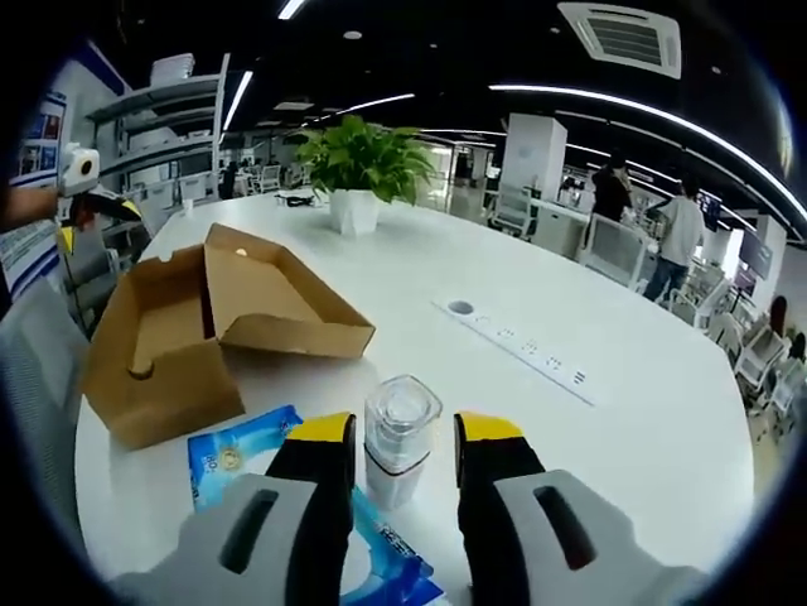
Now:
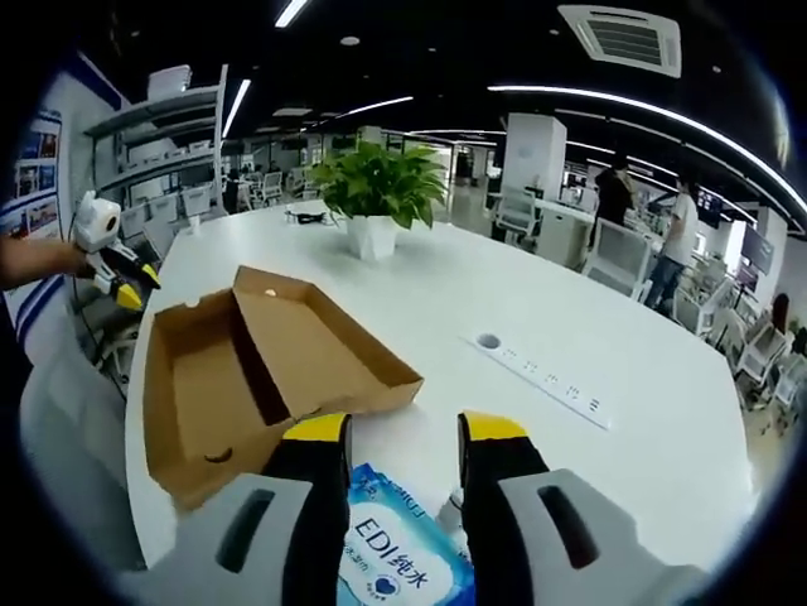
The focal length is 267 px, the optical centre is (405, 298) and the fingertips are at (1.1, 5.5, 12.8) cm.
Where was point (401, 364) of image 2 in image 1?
[356, 315]
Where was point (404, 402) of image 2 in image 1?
[353, 353]
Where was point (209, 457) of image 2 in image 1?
[133, 372]
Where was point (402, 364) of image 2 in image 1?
[358, 315]
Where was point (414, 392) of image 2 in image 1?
[364, 343]
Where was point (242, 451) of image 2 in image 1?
[165, 367]
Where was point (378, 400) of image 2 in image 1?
[319, 342]
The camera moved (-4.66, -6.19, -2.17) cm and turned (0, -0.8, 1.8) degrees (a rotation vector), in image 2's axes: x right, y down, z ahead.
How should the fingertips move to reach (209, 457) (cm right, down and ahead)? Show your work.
In image 1: (133, 372)
Lens distortion: too large to triangulate
Depth ≈ 14.1 cm
Right of the camera ≈ -15.7 cm
Down from the camera ≈ 12.8 cm
Offset = (right, down, depth) − fingertips = (-15.7, 12.8, 14.1) − (1.1, 5.5, 12.8) = (-16.8, 7.3, 1.3) cm
Between the fingers? no
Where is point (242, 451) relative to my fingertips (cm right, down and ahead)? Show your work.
In image 1: (165, 367)
Lens distortion: too large to triangulate
Depth ≈ 15.7 cm
Right of the camera ≈ -13.0 cm
Down from the camera ≈ 12.2 cm
Offset = (right, down, depth) − fingertips = (-13.0, 12.2, 15.7) − (1.1, 5.5, 12.8) = (-14.1, 6.7, 2.9) cm
Between the fingers? no
